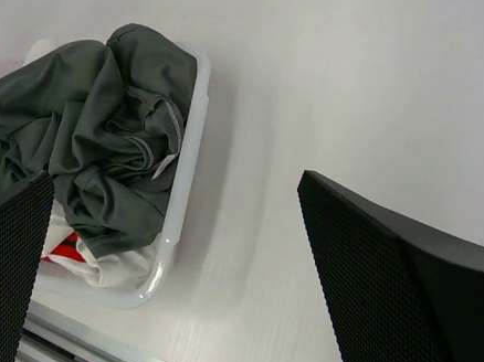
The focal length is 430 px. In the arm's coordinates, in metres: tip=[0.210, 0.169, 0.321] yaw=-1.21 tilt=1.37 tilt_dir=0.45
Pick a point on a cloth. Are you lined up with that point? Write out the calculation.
Cloth: at (93, 115)
Where the gripper would land if it went straight down: (308, 288)
Offset right in the image: about -0.146 m
Offset up in the image: about 0.136 m
Image right, in the arm's axes = (cos(yaw), sin(yaw)) = (cos(-1.21), sin(-1.21)) = (0.353, -0.936)
Image up, in the arm's axes = (-sin(yaw), cos(yaw)) = (0.936, 0.353)
Move = offset right * image right + offset up * image up = -0.146 * (0.353, -0.936) + 0.136 * (0.936, 0.353) = (0.076, 0.185) m
Target = tip + move = (0.210, 0.169) + (0.076, 0.185) = (0.286, 0.354) m
Length of the move = sqrt(0.076^2 + 0.185^2) = 0.200 m
Lined up (within 0.02 m)? 0.200 >= 0.02, so no
